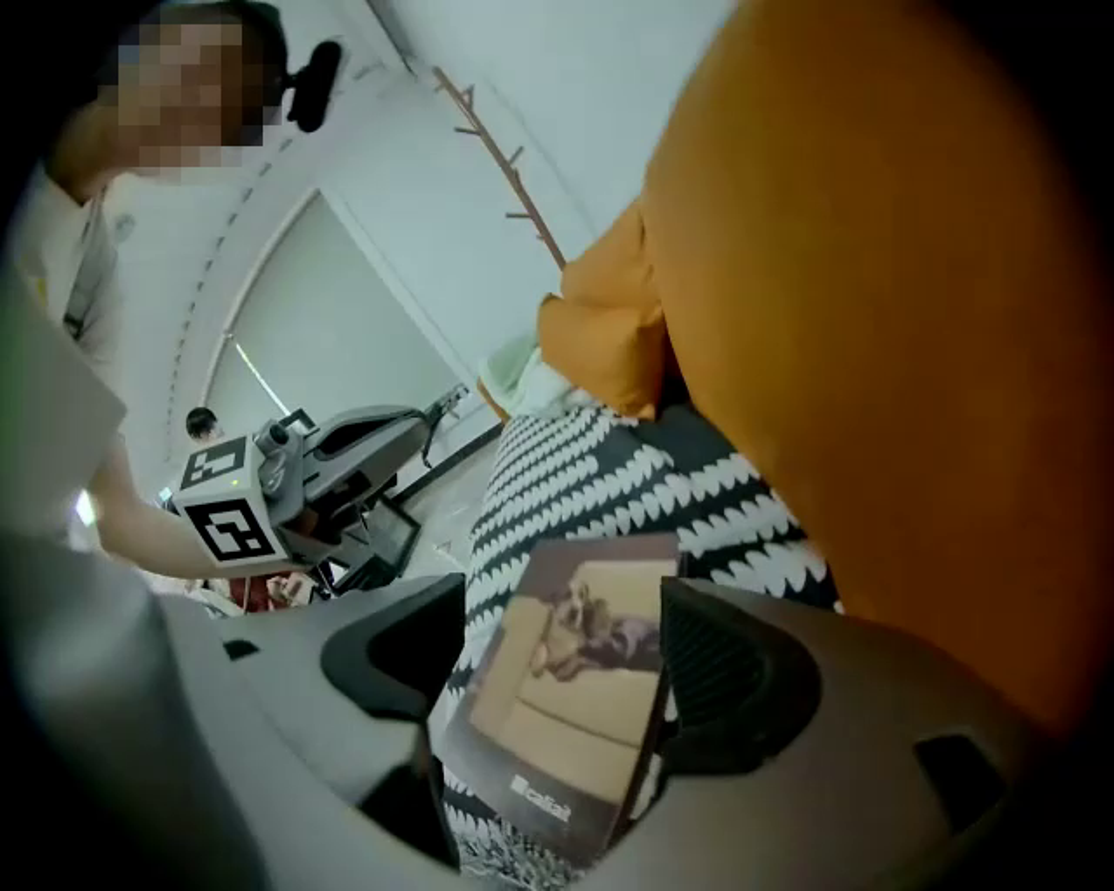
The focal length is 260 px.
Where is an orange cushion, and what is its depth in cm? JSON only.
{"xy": [610, 350], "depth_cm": 37.2}
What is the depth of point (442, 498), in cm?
215.6
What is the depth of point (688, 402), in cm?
37.8
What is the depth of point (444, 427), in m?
2.18
